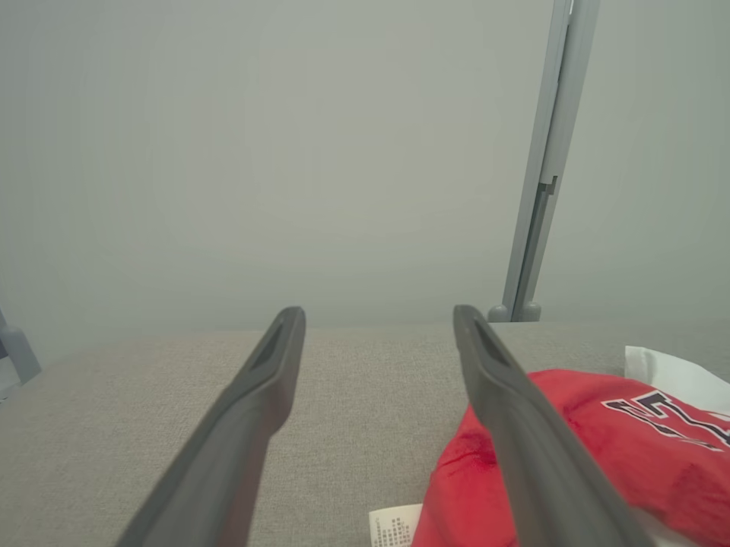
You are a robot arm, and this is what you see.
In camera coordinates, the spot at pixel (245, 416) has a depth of 0.071m.
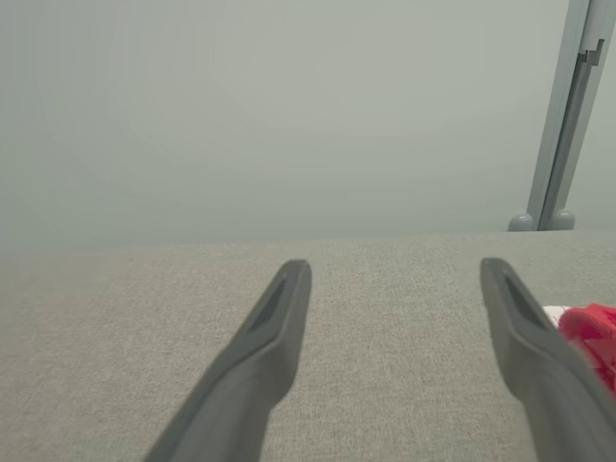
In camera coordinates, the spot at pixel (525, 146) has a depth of 0.589m.
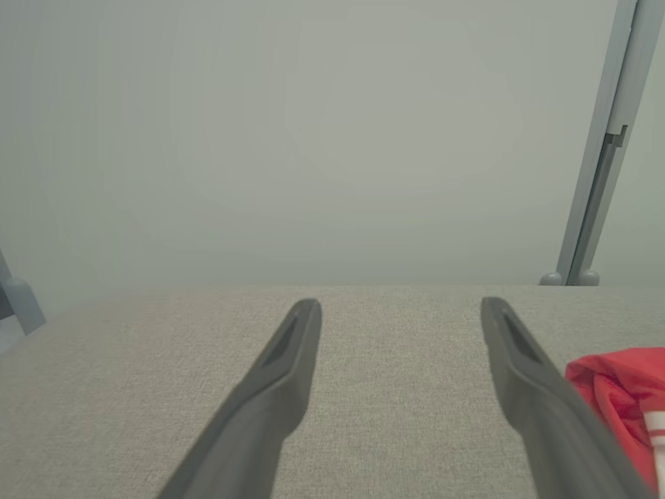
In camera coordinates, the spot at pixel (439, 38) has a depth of 0.568m.
